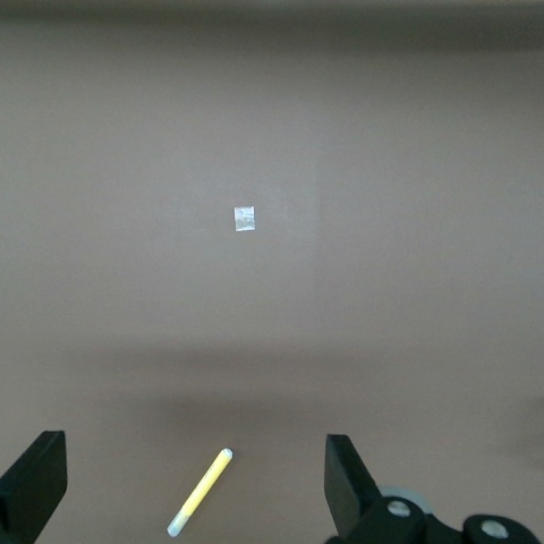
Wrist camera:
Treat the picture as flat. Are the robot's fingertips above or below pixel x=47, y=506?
above
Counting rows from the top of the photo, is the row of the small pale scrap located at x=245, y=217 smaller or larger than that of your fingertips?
smaller
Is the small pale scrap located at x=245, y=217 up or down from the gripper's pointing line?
up
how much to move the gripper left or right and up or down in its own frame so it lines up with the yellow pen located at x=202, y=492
left: 18mm / down: 244mm
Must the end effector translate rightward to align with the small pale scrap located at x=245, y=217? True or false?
true
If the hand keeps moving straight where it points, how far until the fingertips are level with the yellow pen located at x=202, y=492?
369mm
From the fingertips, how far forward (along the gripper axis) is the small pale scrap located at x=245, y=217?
397mm
